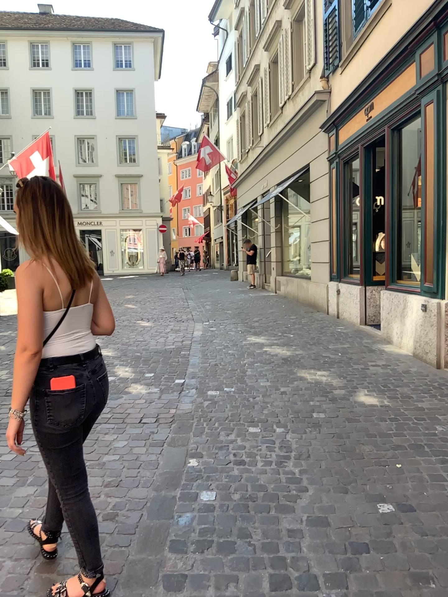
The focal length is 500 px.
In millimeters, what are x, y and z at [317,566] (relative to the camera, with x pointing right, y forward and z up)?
(379, 2047, -1109)

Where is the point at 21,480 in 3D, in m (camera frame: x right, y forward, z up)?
(-1.15, 2.81, -1.03)

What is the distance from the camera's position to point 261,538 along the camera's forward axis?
88.3 inches

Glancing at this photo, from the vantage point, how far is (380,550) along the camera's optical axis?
2.13 meters

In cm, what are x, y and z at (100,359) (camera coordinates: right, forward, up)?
(-48, 191, -24)

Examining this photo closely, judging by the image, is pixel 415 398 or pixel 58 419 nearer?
pixel 58 419

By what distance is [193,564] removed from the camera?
2.08 metres

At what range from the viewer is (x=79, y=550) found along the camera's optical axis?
1838mm

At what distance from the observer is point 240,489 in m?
2.68

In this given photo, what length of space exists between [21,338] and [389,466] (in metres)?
2.22

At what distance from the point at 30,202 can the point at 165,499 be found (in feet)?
5.52

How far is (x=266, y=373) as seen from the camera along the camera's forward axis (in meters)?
4.98

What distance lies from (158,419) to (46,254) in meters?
2.35

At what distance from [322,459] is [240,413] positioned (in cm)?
98

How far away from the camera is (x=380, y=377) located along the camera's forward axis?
4703 millimetres

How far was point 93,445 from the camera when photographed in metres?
3.33

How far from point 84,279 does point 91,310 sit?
0.45 ft

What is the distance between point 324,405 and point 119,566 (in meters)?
2.32

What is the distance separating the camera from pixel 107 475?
2.87 m
